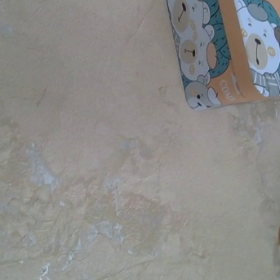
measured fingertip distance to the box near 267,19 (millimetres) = 215
